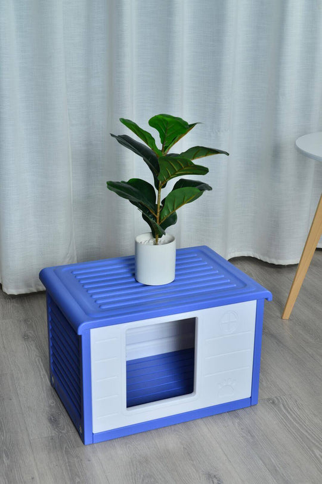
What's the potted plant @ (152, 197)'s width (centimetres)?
About 28.5 cm

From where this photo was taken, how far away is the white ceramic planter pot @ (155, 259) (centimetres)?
About 257.4 cm

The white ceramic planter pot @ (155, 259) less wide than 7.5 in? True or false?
True

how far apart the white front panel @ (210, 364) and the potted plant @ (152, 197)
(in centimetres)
About 49.6 cm

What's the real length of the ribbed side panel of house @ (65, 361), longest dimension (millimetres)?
About 375 mm

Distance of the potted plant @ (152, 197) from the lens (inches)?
About 102.5 in

